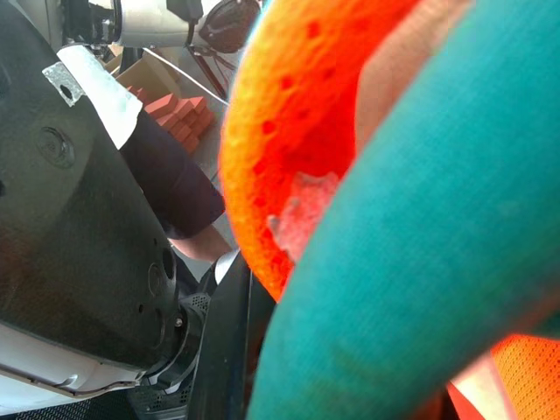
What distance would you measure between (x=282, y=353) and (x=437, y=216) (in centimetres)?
3.2

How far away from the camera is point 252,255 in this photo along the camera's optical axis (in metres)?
0.07

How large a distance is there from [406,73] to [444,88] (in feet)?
0.04

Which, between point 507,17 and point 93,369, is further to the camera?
point 93,369

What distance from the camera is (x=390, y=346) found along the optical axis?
0.05 m

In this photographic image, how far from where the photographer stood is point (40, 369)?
0.15m

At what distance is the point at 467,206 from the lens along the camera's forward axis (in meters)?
0.04

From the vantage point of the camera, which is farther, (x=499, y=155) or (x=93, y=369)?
(x=93, y=369)

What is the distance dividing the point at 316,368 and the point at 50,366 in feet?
0.52

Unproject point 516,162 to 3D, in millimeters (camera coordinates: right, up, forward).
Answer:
(28, 5, 40)

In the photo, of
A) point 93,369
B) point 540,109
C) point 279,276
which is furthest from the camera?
point 93,369

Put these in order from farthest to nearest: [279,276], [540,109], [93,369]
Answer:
[93,369]
[279,276]
[540,109]

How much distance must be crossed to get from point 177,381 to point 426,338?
0.886 ft

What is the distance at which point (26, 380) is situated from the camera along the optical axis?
15.3 cm

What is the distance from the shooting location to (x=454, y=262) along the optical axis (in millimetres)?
45

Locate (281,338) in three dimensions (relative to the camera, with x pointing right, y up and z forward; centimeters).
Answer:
(0.1, -2.1, 5.6)

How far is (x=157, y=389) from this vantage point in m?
0.26

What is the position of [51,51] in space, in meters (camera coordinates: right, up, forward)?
(-0.129, 0.091, 0.196)

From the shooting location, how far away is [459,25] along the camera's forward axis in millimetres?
42

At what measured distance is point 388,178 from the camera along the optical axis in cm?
4.6

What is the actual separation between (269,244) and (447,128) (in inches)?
1.40

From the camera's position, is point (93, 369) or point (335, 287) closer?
point (335, 287)
